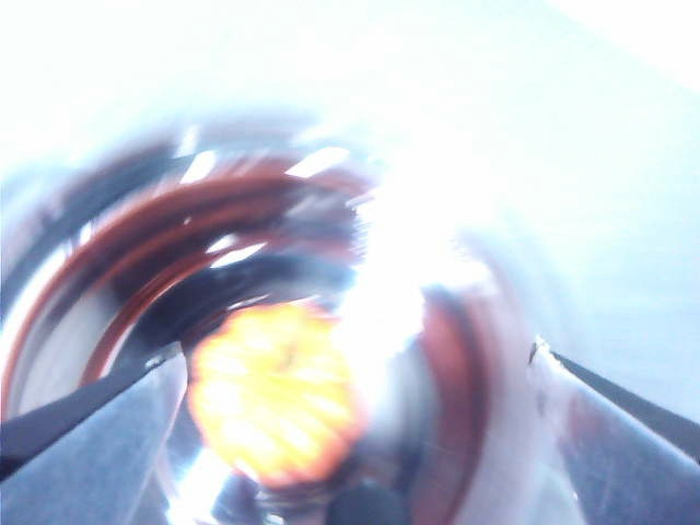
Query: So how far away from us is the spot at [534, 231] in this picture?
Result: Looks like 377mm.
Query: Estimate how far the orange pumpkin located at [275, 395] lies from the pot located at [132, 275] in the physical scene.
Result: Roughly 106mm in a straight line.
Query: Where along the depth axis is the orange pumpkin located at [275, 395], counting from the camera?
Result: Maybe 210mm.
Query: distance from camera to the pot located at [132, 275]?
Result: The camera is 256mm from the pot located at [132, 275].
Query: Give an estimate of the distance between the spot at [407, 20] and the spot at [534, 231].
Result: Estimated: 228mm.
Query: So how far away from us is the spot at [596, 105] in this picture?
Result: I'd say 433mm.
